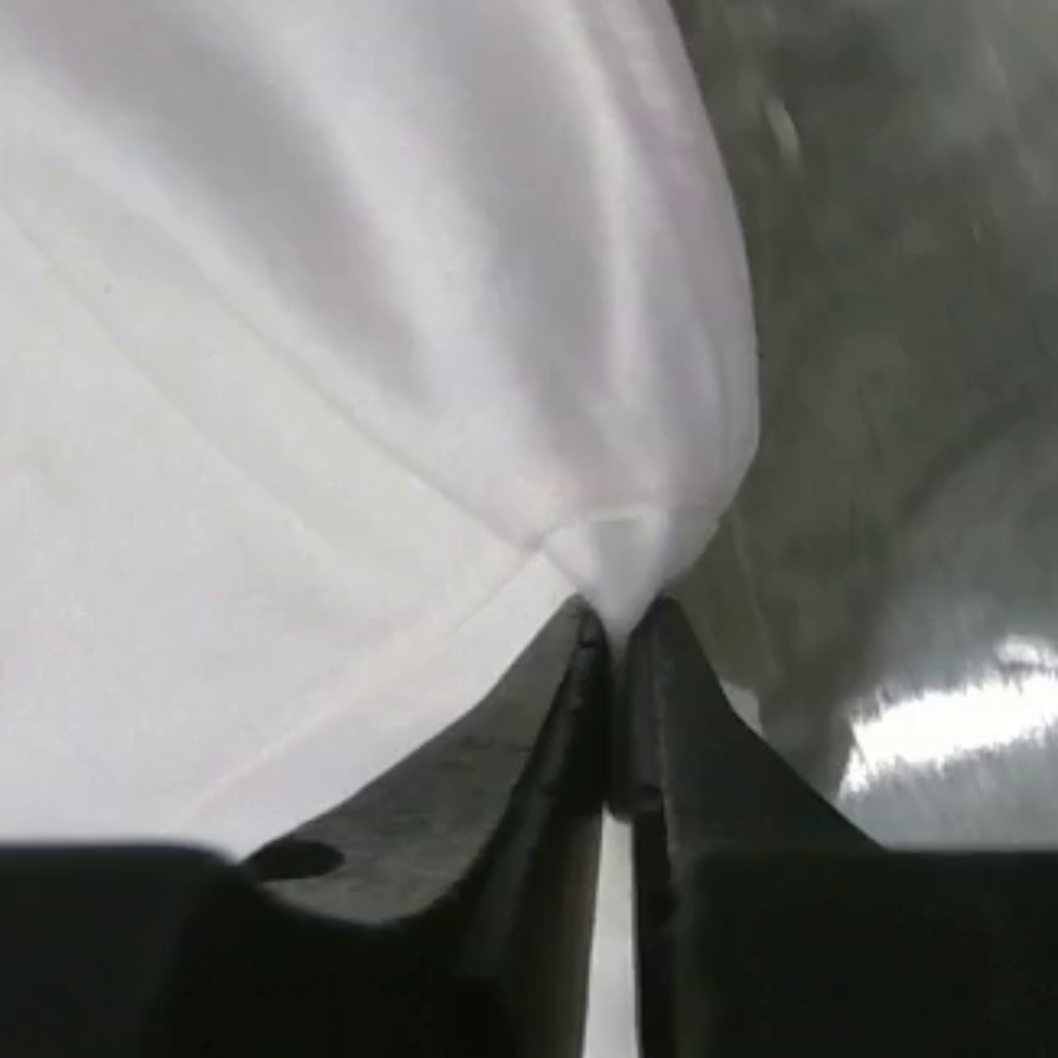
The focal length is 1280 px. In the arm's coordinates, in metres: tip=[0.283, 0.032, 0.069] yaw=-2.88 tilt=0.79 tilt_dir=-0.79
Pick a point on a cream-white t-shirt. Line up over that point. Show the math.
Cream-white t-shirt: pixel (89, 281)
Going straight down, the gripper lands at: (808, 516)
Offset right in the image ≈ -0.143 m
Offset up in the image ≈ 0.033 m
Image right, in the arm's axes = (cos(yaw), sin(yaw)) = (cos(-2.88), sin(-2.88)) = (-0.966, -0.259)
Image up, in the arm's axes = (-sin(yaw), cos(yaw)) = (0.259, -0.966)
Move = offset right × image right + offset up × image up = -0.143 × (-0.966, -0.259) + 0.033 × (0.259, -0.966) = (0.147, 0.005) m
Goal = tip + move = (0.283, 0.032) + (0.147, 0.005) = (0.430, 0.037) m
Length of the move = √(0.147² + 0.005²) = 0.147 m
Already lined up (within 0.02 m)? 0.147 ≥ 0.02, so no
